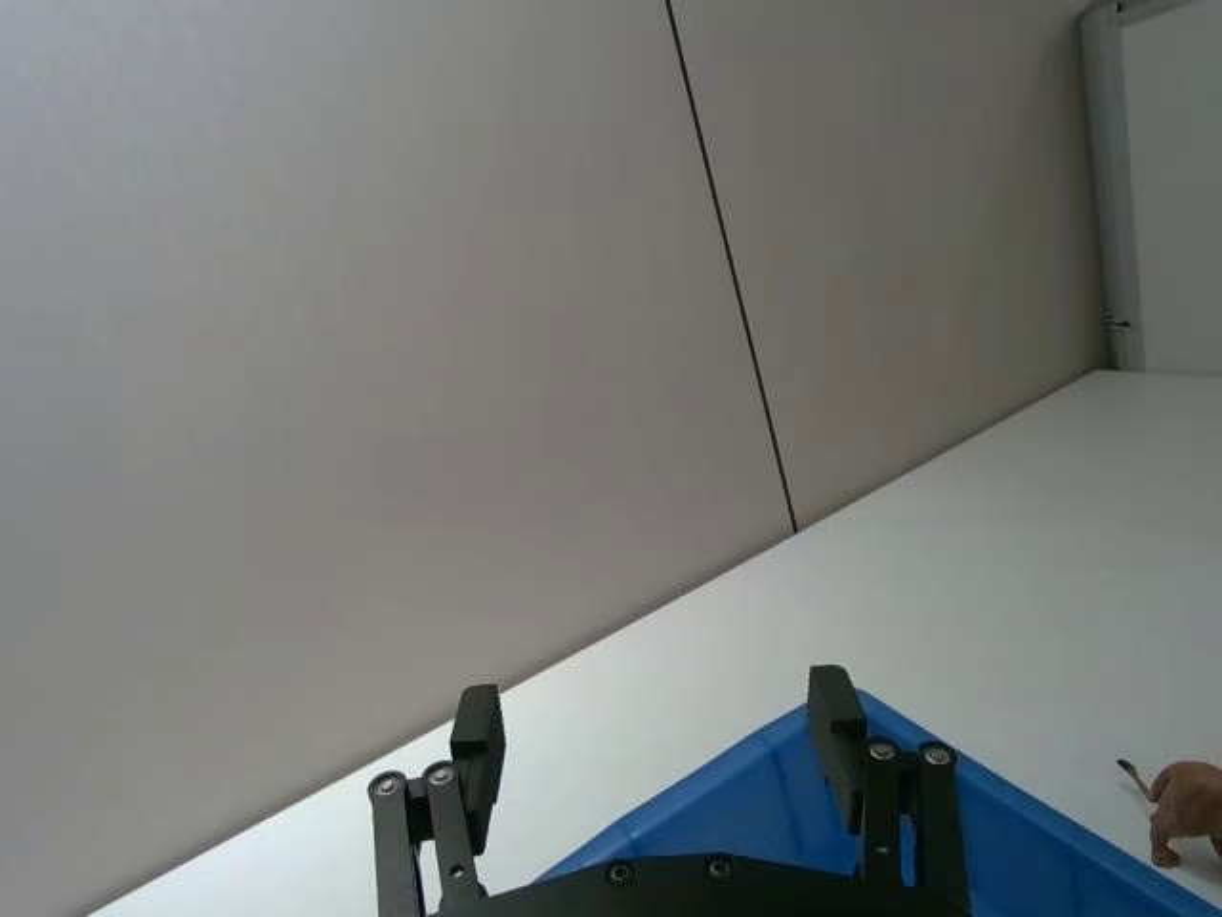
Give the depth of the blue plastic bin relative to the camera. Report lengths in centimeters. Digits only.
33.0

